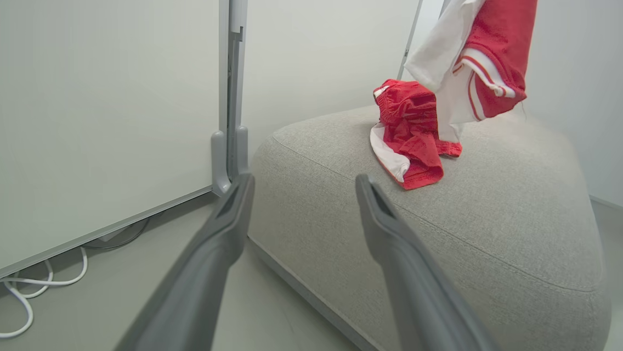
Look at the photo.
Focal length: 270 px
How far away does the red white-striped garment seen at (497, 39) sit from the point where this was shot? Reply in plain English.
The distance from the camera to the red white-striped garment seen at (497, 39) is 0.243 m.

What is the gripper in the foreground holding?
Nothing; its fingers are open.

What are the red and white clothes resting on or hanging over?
They are on and above a rounded, light grey upholstered seat.

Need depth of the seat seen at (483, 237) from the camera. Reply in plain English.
Relative to the camera, the seat seen at (483, 237) sits at a depth of 0.305 m.

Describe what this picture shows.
Two gripper fingers point toward a grey padded seat with red and white clothing on and above it, with white panels behind and a white cable on the floor at the left.

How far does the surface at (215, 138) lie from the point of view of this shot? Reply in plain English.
The image puts the surface at (215, 138) at a depth of 0.704 m.

